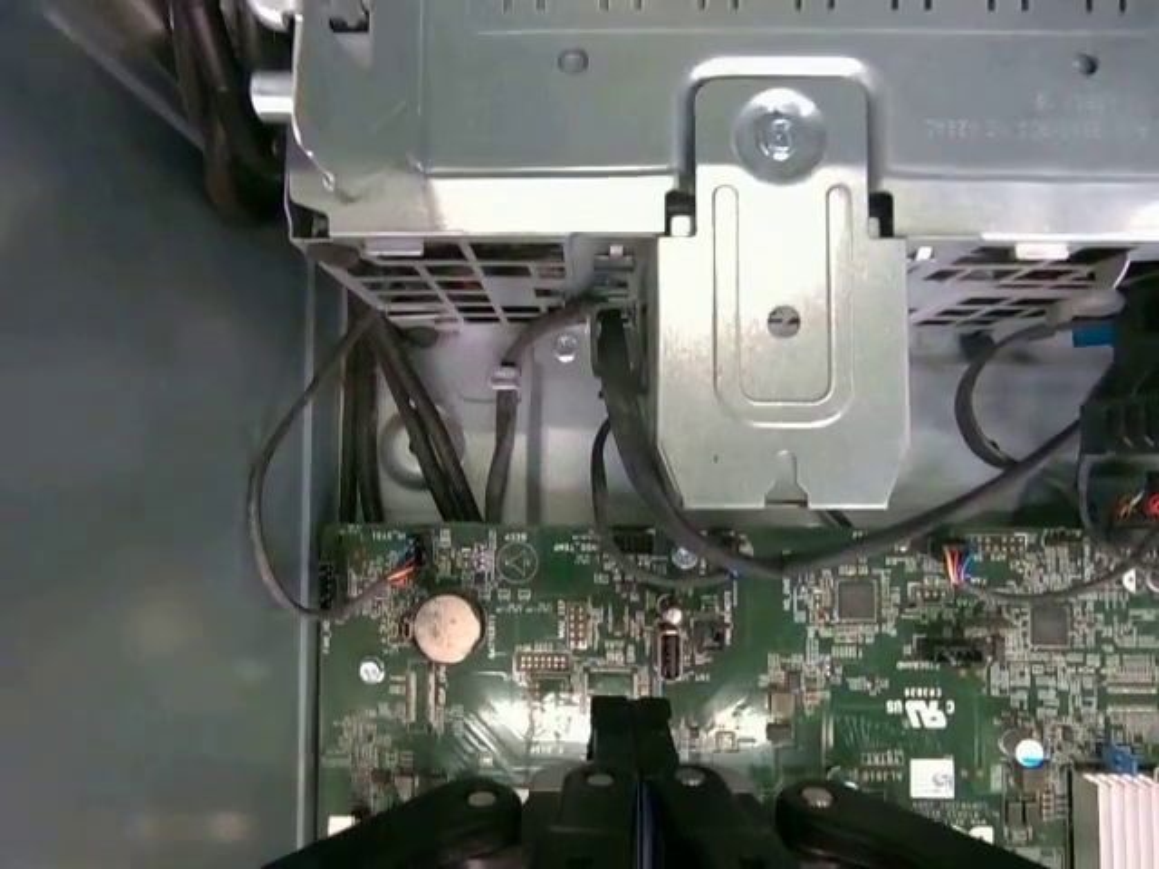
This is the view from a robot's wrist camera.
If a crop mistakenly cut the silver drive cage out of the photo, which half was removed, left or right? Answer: right
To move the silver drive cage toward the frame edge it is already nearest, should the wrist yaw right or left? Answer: left
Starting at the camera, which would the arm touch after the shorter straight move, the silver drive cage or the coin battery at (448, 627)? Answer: the silver drive cage
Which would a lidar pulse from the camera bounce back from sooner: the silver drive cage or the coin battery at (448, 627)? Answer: the silver drive cage
